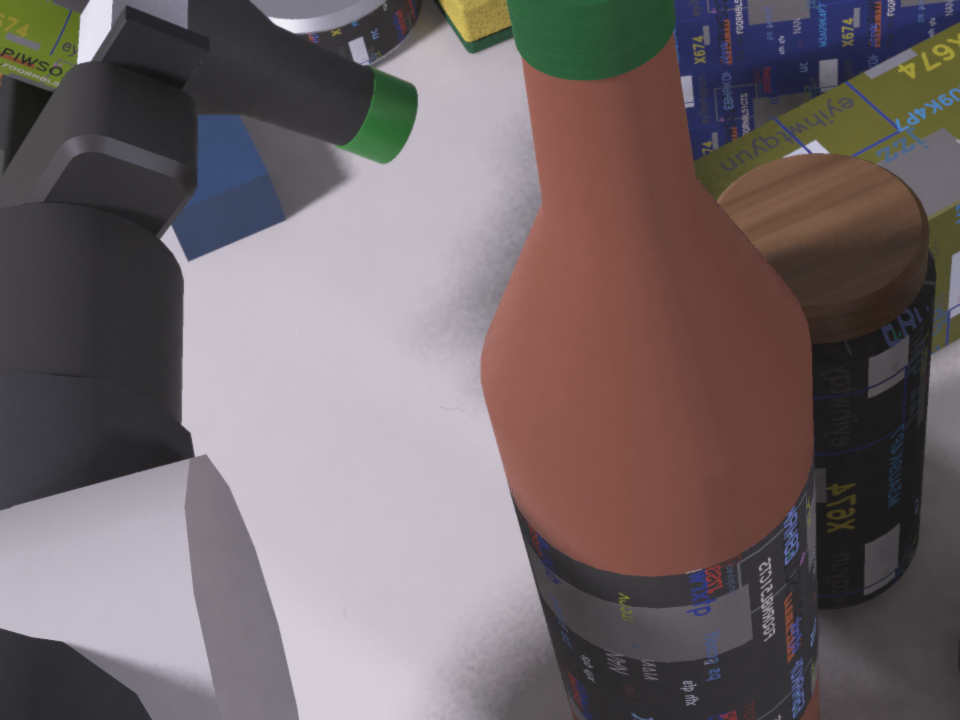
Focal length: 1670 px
Tell me how far into the scene point (121, 116) sits, measured from the camera.
42.8 cm
Does point (60, 300) lie farther from the camera than point (567, 717)?
no
Say the depth of point (874, 159).
55.8 cm
How much distance separates the camera from point (8, 482)?
37.5 cm
Point (642, 672) closer than 100 cm to the lens?
yes
Depth reading at point (363, 163)?
70.8 cm
